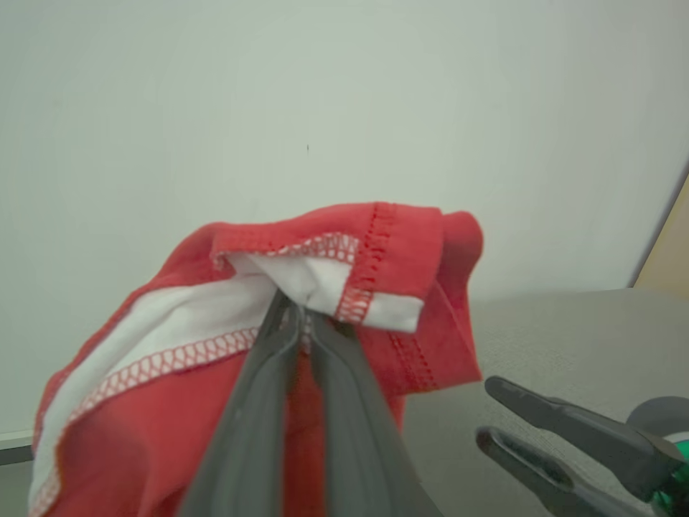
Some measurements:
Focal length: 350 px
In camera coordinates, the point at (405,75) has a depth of 623mm.
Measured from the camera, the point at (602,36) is 809mm away.
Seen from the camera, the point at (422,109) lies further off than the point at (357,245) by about 569mm.
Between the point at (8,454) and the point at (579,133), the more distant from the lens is the point at (579,133).
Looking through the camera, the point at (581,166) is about 948mm away.
